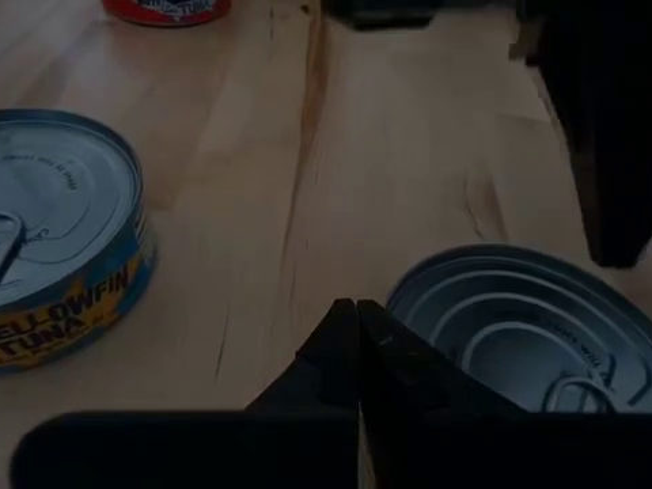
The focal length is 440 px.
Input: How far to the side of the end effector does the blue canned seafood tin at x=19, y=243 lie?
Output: 9 centimetres left.
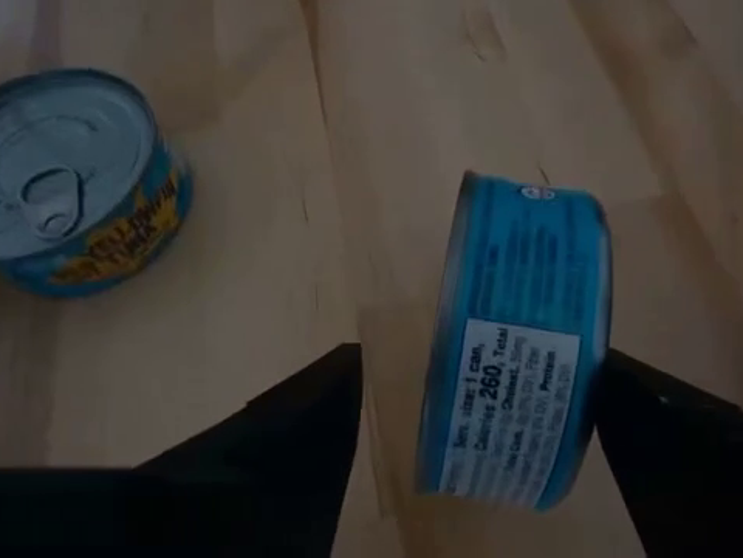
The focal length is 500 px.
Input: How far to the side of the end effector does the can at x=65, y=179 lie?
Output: 14 centimetres left.
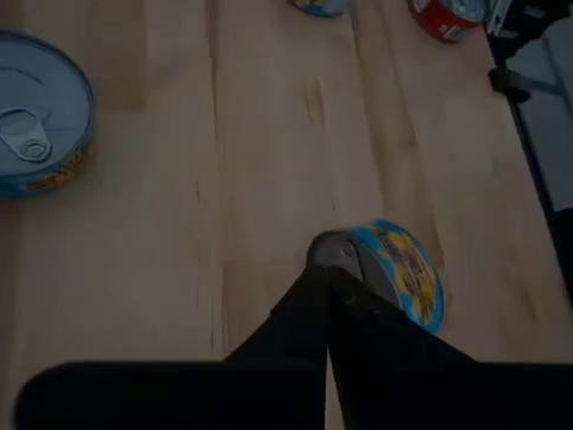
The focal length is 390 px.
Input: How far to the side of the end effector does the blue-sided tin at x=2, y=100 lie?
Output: 16 centimetres left.
